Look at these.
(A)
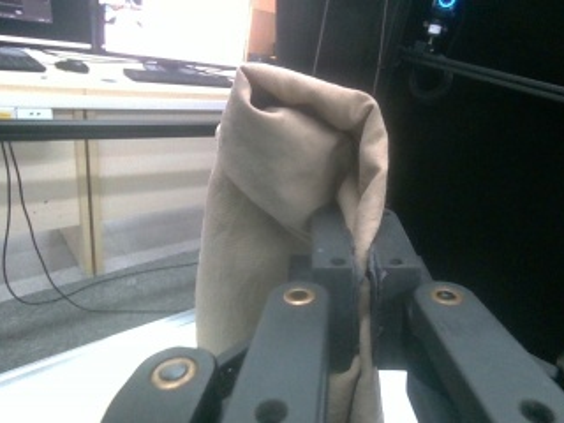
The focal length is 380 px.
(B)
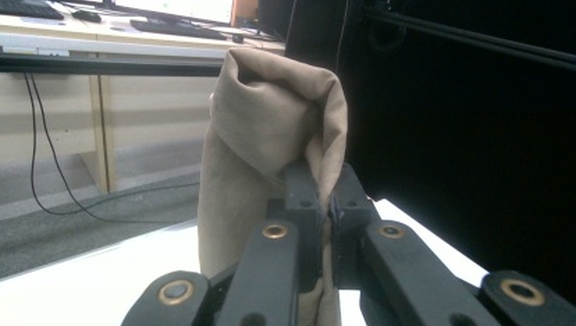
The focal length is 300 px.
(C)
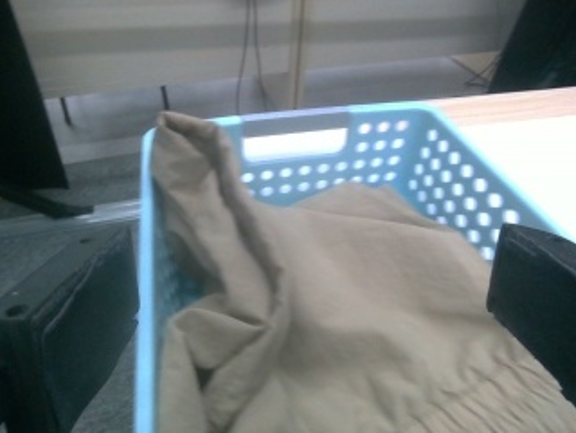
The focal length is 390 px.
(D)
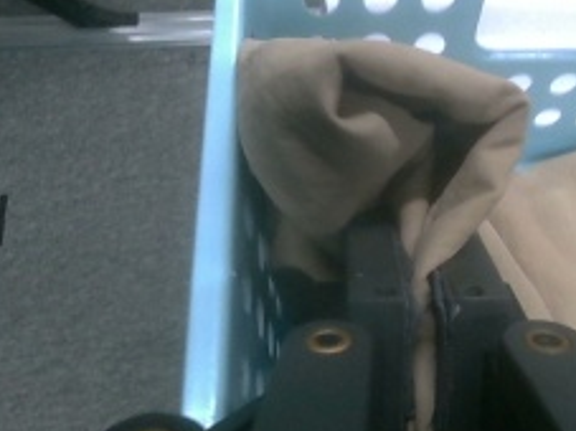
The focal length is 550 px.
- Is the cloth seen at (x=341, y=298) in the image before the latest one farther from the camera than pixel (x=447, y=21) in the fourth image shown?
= Yes.
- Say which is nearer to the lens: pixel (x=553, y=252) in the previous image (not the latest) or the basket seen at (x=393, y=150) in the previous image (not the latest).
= pixel (x=553, y=252) in the previous image (not the latest)
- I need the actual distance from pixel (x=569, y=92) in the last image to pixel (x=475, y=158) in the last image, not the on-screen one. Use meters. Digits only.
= 0.1
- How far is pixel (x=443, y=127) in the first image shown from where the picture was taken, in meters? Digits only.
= 1.3
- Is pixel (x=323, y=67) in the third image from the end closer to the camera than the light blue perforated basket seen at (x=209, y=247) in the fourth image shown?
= No.
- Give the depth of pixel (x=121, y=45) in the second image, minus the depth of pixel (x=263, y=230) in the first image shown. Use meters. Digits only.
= 1.0
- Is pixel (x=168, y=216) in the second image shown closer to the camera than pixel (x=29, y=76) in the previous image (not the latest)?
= No.
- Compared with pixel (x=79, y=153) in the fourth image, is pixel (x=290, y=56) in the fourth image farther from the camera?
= No.
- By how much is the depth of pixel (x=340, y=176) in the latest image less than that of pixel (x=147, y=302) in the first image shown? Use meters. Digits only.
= 1.4
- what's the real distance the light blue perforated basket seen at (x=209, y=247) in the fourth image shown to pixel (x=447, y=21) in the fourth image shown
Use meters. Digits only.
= 0.1
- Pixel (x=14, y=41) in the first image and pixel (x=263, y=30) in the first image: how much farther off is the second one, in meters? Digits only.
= 0.8
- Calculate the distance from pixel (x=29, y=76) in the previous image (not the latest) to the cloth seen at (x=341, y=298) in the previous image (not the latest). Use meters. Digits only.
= 1.0
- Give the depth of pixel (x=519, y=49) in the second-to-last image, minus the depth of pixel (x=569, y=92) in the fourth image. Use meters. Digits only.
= 1.3
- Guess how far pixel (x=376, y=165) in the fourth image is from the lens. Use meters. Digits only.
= 0.1
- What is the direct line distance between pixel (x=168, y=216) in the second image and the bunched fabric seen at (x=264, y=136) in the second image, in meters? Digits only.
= 1.4
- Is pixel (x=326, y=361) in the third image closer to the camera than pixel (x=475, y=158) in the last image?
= No.
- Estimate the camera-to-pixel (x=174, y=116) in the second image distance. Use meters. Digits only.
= 1.5
